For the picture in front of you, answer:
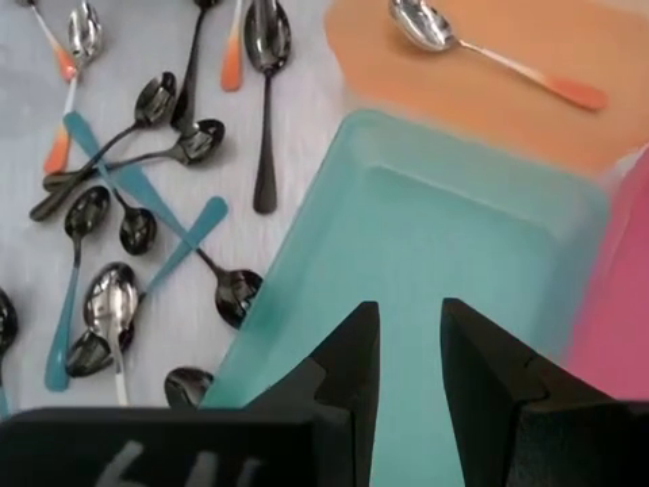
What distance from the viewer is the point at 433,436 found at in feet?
0.972

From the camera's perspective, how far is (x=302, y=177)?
0.375 metres

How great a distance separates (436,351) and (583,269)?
4.70 inches

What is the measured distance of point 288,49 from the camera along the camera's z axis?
15.96 inches

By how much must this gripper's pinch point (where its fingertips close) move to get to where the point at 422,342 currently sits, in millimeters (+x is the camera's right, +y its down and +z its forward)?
(52, 54, 209)

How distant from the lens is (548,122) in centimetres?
35.4

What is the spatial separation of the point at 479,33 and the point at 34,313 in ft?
1.487

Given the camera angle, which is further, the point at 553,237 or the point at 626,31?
the point at 626,31

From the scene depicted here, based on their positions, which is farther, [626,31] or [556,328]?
[626,31]

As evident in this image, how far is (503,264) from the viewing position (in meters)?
0.324

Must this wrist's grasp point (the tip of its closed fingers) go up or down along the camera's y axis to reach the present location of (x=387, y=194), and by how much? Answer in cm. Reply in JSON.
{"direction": "up", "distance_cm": 5.9}

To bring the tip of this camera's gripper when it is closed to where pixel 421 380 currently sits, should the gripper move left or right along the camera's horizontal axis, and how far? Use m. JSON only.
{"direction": "right", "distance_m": 0.050}

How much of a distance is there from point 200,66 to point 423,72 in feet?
0.692

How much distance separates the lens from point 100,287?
0.361 metres

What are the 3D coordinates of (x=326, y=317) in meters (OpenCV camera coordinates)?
(0.002, 0.056, 0.334)

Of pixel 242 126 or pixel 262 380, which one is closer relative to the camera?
pixel 262 380

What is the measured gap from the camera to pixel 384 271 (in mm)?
338

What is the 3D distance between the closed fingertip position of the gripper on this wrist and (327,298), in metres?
0.232

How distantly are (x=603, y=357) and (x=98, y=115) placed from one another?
0.475m

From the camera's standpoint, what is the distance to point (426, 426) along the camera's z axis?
299mm

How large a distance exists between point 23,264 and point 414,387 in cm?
33.9

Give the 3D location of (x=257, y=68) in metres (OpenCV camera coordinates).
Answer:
(-0.061, -0.163, 0.415)

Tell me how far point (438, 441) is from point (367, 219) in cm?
17.2

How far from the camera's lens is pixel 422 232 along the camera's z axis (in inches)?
13.48

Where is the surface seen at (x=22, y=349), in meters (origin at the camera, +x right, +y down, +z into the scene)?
(-0.239, 0.084, 0.366)
